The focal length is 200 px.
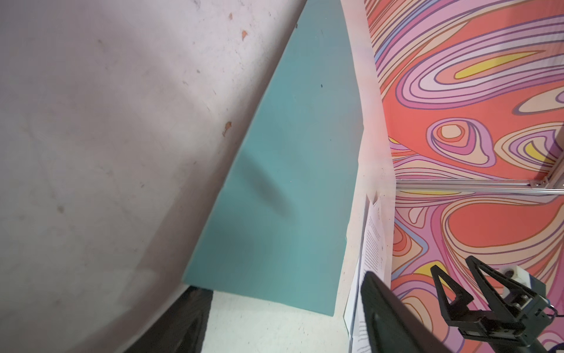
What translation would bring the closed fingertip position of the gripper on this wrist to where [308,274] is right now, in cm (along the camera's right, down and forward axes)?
(2.5, 4.2, 10.1)

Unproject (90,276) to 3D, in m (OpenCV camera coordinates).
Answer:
(-0.070, 0.035, 0.071)

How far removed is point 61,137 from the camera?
66mm

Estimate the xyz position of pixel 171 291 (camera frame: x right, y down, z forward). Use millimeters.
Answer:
(-53, 53, 94)

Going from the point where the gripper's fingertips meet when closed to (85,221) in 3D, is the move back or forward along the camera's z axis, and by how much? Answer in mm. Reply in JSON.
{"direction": "back", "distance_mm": 24}

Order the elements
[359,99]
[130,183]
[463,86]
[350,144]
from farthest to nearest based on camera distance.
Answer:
1. [463,86]
2. [359,99]
3. [350,144]
4. [130,183]

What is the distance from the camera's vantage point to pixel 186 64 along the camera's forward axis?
0.101 metres

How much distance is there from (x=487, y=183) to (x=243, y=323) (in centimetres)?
100.0

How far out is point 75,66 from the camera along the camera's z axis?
0.225ft

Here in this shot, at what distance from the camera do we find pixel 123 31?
80 millimetres

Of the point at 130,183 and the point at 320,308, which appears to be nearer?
the point at 130,183

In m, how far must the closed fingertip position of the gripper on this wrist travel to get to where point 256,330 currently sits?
0.074

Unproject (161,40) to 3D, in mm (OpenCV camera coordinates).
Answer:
(-57, -58, 91)

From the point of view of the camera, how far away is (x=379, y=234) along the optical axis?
1.705ft

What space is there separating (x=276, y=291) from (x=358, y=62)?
1.260 feet

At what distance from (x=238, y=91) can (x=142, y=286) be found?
108mm

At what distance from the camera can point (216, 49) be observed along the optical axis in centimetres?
11.5

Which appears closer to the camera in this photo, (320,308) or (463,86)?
(320,308)

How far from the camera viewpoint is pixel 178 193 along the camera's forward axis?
0.097 meters

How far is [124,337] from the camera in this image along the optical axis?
0.079 meters

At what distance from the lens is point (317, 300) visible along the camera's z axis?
0.212 metres

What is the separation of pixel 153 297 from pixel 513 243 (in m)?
0.976

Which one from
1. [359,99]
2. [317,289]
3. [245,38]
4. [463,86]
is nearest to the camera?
[245,38]

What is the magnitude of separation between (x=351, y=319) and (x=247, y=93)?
1.135 feet

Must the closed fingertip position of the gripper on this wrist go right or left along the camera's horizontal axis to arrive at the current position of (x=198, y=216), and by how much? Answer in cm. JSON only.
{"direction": "left", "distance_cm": 4.5}

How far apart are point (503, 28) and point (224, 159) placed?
65.9cm

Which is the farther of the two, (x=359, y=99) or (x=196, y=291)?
(x=359, y=99)
